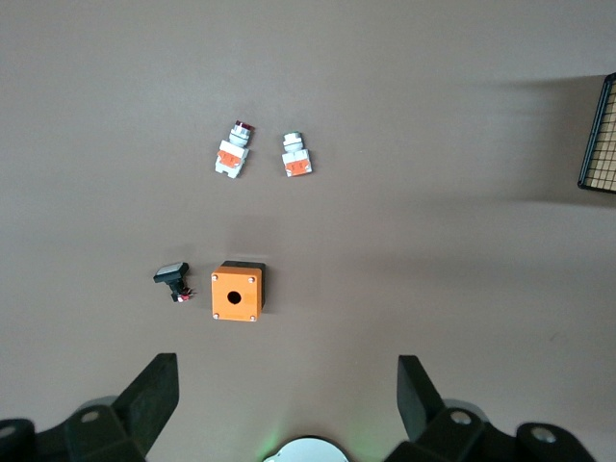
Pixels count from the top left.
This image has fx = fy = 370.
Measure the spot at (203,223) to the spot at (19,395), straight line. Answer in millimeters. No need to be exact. Approx. 533 millimeters
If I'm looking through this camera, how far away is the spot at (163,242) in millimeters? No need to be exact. Approx. 633 millimeters
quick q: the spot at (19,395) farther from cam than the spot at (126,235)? Yep
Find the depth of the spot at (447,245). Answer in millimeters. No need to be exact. Approx. 591 millimeters
